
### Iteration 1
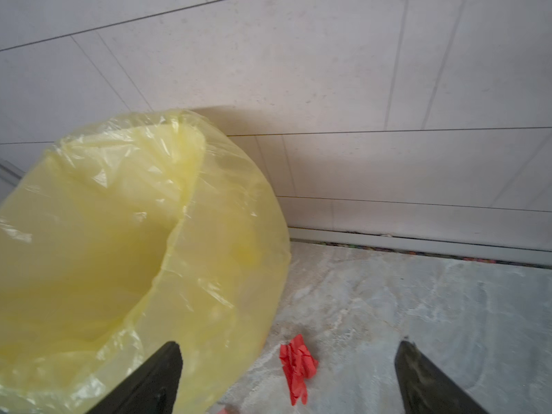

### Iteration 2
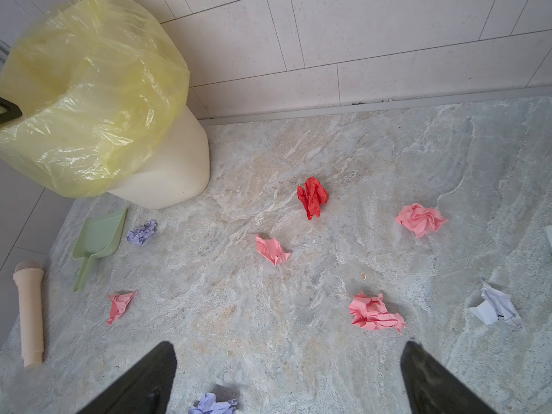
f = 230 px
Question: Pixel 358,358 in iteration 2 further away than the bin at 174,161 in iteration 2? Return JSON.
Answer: {"result": false}

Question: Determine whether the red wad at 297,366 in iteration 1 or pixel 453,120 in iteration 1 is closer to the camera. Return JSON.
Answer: {"result": "pixel 453,120 in iteration 1"}

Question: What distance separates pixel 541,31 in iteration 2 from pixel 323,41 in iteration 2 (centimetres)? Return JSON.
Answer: {"result_cm": 30.3}

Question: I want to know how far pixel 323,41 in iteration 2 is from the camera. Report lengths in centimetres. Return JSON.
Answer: {"result_cm": 41.7}

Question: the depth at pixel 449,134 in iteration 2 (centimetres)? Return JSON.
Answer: {"result_cm": 39.1}

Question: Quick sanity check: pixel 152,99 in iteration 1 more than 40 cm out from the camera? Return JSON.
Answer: {"result": false}

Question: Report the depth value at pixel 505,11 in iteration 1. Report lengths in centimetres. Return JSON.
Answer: {"result_cm": 16.8}

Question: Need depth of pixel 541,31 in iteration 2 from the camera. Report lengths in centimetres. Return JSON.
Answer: {"result_cm": 33.5}

